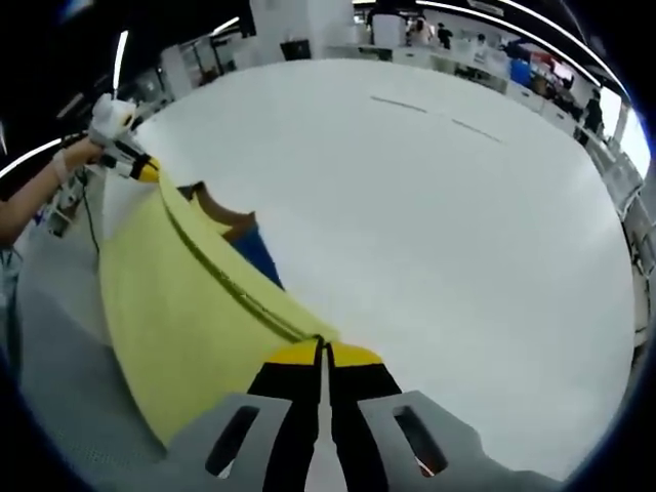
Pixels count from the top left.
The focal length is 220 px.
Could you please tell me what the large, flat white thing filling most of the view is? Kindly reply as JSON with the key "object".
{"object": "table"}
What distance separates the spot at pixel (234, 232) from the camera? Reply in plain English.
The estimated depth of the spot at pixel (234, 232) from the camera is 0.196 m.
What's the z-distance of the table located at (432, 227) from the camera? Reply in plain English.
Looking through the camera, the table located at (432, 227) is about 0.176 m away.
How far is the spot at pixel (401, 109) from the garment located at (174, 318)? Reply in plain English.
From the spot at pixel (401, 109) to the garment located at (174, 318) it is 0.460 m.
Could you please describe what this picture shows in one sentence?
A wide-angle view from a gripper shows yellow fabric being held up by two grippers at the edge of a large white table, with a busy indoor workspace in the background.
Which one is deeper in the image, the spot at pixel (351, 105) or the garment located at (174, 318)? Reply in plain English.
When the garment located at (174, 318) and the spot at pixel (351, 105) are compared by camera distance, the farther is the spot at pixel (351, 105).
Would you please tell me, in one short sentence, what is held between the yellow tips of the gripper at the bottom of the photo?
The edge of a piece of yellow fabric is held between the gripper's tips.
